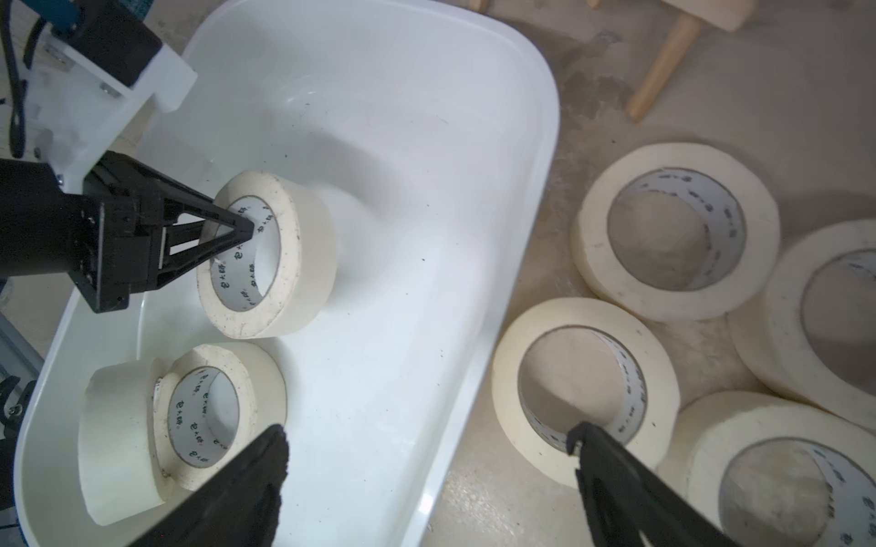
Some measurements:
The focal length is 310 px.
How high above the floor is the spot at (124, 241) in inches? 6
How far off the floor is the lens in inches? 11
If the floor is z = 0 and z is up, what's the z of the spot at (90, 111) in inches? 7
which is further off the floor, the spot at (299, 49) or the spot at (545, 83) spot at (545, 83)
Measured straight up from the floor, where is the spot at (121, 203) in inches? 6
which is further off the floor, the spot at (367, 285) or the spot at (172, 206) spot at (172, 206)
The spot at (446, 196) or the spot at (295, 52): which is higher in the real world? spot at (295, 52)
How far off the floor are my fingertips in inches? 7
